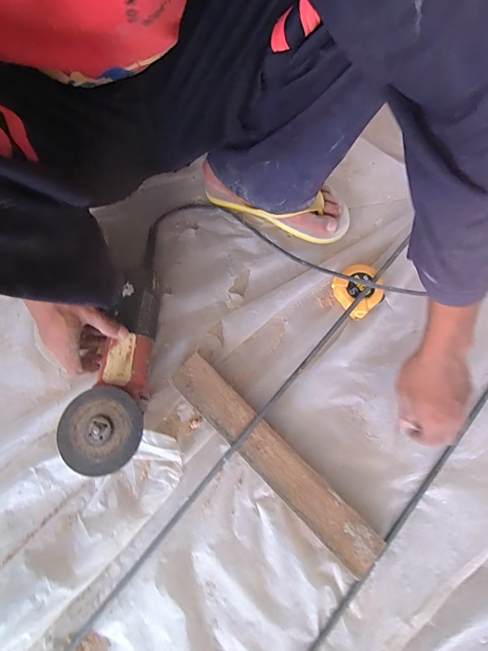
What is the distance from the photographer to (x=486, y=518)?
44.7cm

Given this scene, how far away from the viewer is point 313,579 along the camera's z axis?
43.0 cm

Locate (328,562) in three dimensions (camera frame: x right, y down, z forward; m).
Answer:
(0.105, 0.296, 0.439)

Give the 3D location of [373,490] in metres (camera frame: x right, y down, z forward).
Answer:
(0.168, 0.213, 0.456)

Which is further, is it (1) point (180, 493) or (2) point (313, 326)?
(2) point (313, 326)

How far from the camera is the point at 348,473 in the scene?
0.461 m

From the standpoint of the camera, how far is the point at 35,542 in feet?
1.480

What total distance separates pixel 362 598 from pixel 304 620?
0.076 metres

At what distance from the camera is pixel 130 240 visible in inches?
22.05

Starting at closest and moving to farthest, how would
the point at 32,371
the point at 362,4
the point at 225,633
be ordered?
the point at 362,4
the point at 225,633
the point at 32,371

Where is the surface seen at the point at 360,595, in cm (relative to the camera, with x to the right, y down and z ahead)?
(14.2, 32.9, 42.9)

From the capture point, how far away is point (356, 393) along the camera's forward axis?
488mm

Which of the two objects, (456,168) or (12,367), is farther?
(12,367)

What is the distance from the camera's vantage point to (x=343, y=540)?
419mm

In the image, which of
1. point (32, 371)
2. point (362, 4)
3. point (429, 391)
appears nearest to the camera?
point (362, 4)

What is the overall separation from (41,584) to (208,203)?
1.844ft

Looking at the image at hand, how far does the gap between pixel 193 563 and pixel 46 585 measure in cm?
17.5

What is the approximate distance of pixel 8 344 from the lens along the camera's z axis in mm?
521

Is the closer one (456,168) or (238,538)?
(456,168)

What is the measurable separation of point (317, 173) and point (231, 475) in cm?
39.3

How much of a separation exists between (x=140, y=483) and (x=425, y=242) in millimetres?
436

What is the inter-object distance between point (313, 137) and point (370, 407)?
344 mm

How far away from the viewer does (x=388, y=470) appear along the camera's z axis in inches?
18.13
